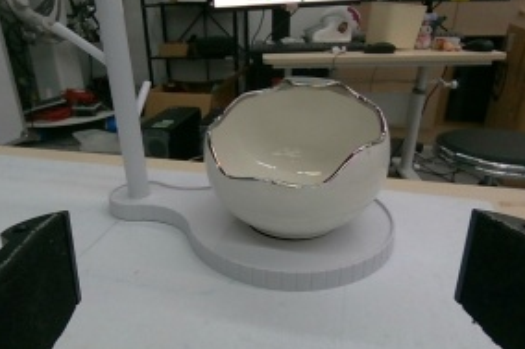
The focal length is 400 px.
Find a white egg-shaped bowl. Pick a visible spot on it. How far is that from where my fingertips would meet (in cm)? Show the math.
Where the fingertips would meet: pixel (255, 233), depth: about 11.2 cm
White egg-shaped bowl: pixel (298, 139), depth: about 34.3 cm
Ahead = object depth - fingertip depth = 34.3 - 11.2 = 23.1 cm
Right of the fingertips: about 5.5 cm
Down from the fingertips: about -6.6 cm
Distance = sqrt(ahead^2 + right^2 + down^2) = sqrt(23.1^2 + 5.5^2 + (-6.6)^2) = 24.6 cm
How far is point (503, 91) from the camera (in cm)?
190.9
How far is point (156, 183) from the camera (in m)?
0.405
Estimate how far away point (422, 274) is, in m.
0.280
